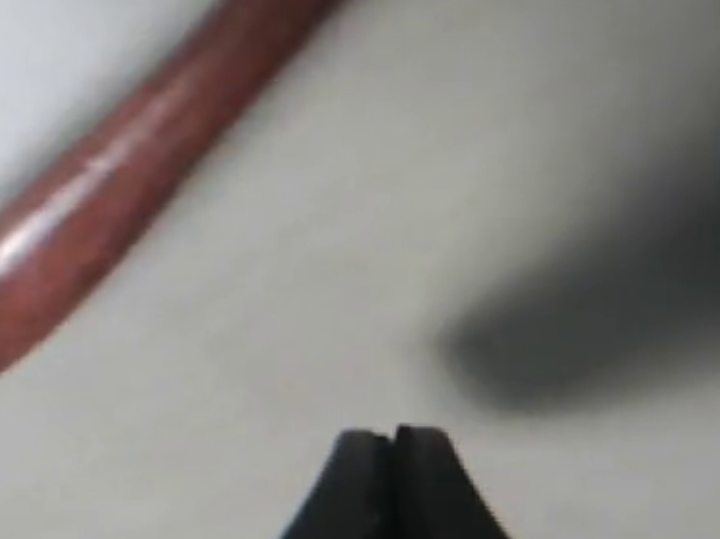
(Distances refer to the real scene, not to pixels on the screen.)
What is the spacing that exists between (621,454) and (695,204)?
1.76 inches

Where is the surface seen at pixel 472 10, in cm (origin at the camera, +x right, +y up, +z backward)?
(1.1, 2.5, -9.1)

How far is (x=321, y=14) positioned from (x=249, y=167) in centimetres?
2.2

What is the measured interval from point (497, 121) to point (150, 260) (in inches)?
1.86

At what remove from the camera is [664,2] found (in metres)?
0.088

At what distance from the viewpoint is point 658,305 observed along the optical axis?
11.3 centimetres

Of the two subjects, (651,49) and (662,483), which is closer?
(651,49)

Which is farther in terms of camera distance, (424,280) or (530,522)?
(530,522)

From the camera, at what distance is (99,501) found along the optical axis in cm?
15.7

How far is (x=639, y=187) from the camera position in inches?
4.03

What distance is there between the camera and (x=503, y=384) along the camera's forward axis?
127 mm

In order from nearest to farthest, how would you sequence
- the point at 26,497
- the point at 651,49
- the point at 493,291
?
1. the point at 651,49
2. the point at 493,291
3. the point at 26,497

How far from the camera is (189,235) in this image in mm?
115

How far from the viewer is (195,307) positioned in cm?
12.4

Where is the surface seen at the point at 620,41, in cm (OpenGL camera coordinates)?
(2.5, 2.2, -9.1)

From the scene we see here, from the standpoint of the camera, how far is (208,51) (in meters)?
0.096

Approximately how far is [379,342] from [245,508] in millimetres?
46

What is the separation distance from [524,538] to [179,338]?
0.207 ft

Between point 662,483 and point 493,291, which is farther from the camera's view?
point 662,483

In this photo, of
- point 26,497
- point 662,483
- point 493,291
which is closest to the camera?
point 493,291

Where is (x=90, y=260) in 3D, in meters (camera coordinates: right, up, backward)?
(-0.032, 0.001, -0.116)

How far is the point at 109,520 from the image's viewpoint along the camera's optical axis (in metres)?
0.161
